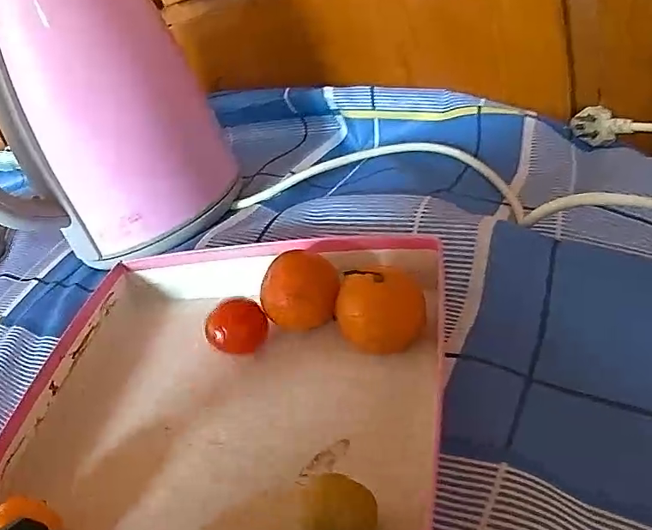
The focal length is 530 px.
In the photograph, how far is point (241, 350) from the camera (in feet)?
0.805

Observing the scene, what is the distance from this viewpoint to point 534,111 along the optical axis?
0.406 m

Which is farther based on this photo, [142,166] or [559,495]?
[142,166]

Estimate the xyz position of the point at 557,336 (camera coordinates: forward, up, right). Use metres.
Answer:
(0.227, -0.028, 0.107)

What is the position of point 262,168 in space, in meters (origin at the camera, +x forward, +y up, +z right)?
(0.440, 0.083, -0.052)

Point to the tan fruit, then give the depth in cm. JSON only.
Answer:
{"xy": [339, 508], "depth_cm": 15.6}

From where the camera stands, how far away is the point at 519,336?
23.4 cm

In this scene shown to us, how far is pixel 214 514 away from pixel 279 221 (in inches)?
7.80

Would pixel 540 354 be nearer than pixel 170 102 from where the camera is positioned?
Yes

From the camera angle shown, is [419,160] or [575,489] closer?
[575,489]

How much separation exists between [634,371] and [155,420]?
219 millimetres

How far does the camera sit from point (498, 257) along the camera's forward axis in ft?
0.854

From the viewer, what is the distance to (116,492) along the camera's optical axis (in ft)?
0.641

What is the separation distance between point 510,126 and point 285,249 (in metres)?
0.223

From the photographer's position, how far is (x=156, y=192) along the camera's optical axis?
0.342 m

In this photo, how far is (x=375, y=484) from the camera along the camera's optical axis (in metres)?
0.179

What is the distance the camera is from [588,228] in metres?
0.287

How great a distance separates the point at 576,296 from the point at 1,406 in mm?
327
